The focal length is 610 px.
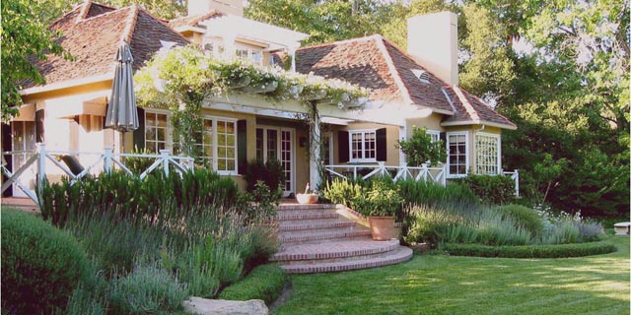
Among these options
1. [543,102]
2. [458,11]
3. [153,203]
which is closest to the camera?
[153,203]

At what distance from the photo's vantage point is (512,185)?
21094mm

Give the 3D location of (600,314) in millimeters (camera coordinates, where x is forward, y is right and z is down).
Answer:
(6918, 3254, 1793)

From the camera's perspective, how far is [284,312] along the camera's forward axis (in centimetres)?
731

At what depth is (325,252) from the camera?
35.0ft

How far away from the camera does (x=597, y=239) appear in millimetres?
15789

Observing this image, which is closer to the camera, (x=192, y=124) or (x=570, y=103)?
(x=192, y=124)

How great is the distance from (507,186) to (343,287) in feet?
44.1

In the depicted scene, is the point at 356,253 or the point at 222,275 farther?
the point at 356,253

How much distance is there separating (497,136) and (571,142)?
389 centimetres

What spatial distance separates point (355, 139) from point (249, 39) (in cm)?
510

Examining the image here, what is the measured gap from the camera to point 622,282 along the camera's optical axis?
9.16m

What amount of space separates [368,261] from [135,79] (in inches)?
240

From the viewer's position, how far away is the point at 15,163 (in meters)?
16.1

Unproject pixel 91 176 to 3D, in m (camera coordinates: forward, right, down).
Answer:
(9.40, -3.47, 0.30)

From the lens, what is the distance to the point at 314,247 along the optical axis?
11.4m

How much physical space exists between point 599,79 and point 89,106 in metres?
15.9

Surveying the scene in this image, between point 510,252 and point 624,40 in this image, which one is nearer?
point 510,252

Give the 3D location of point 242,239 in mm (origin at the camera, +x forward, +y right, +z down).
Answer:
(9125, -1104, 1238)

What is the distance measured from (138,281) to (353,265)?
498 centimetres

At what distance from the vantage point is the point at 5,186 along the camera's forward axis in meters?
9.66

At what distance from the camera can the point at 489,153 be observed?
2239 cm

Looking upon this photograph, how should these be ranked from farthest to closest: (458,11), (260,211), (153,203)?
(458,11)
(260,211)
(153,203)
